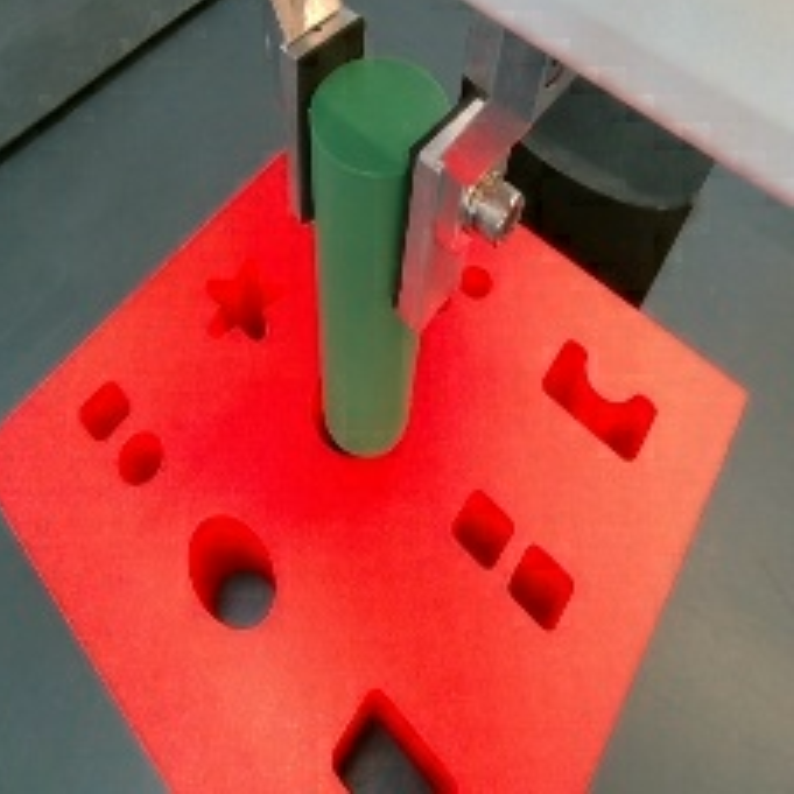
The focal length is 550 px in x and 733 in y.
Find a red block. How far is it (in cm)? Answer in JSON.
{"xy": [491, 589], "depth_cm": 19.3}
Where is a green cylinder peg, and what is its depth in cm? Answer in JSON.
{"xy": [365, 120], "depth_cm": 12.3}
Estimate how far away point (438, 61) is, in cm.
40.6
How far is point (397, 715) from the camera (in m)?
0.184
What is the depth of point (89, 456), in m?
0.220
